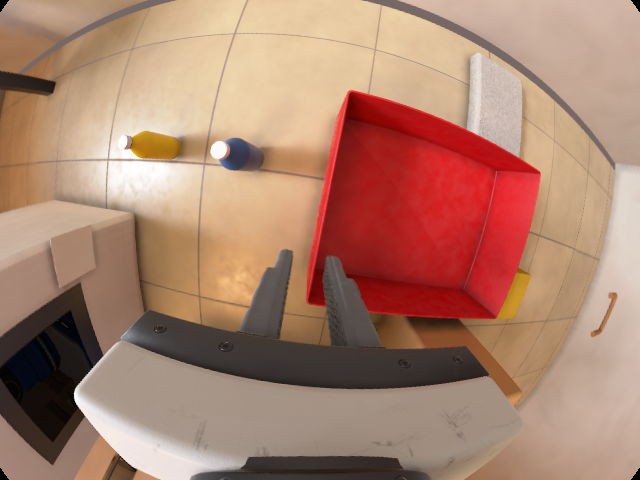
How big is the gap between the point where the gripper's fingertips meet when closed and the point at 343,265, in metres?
0.48

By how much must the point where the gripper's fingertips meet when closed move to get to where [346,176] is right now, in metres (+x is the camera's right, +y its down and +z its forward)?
(0.081, -0.191, 0.403)

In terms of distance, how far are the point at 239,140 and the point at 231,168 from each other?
59 millimetres

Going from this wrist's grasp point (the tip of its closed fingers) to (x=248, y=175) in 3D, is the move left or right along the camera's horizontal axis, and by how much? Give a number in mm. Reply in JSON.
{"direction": "left", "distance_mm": 183}

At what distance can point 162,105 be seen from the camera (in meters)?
0.53

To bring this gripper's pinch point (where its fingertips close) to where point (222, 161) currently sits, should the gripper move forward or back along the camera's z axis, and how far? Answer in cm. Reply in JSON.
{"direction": "forward", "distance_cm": 20.6}

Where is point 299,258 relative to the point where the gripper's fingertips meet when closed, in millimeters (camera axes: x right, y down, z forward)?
(-48, 30, 464)

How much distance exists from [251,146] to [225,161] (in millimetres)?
85

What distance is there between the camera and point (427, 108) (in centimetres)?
56.6

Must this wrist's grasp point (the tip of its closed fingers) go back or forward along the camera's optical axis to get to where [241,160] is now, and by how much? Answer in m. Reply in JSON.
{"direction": "forward", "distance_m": 0.223}

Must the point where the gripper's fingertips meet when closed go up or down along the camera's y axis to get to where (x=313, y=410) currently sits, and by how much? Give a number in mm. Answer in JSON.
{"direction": "down", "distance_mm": 19}

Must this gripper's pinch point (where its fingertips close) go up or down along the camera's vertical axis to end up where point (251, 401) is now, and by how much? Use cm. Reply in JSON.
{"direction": "down", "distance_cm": 1.7}

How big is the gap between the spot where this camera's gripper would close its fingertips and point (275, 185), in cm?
45.4

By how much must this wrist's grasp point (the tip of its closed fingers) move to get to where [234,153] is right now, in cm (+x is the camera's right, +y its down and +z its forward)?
(-14.9, -18.4, 19.5)

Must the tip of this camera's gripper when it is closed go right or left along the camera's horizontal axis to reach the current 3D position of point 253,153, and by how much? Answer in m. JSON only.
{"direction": "left", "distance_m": 0.133}

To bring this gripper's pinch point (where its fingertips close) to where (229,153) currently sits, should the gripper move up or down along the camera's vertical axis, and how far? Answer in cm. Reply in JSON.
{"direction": "up", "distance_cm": 17.6}

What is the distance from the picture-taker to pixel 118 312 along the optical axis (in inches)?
21.22

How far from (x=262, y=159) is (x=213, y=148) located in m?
0.22

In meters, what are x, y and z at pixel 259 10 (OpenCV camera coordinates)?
(-0.184, -0.698, 0.461)

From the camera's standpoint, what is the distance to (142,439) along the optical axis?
0.088 feet
